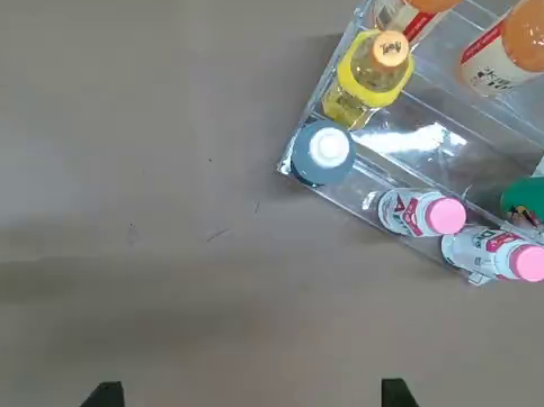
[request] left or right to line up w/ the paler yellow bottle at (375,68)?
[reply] right
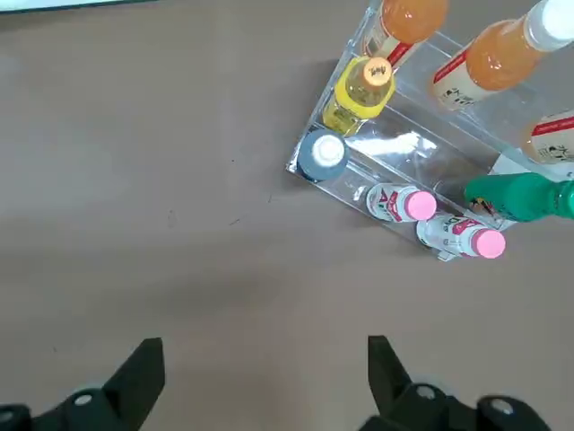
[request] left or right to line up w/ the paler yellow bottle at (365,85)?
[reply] right
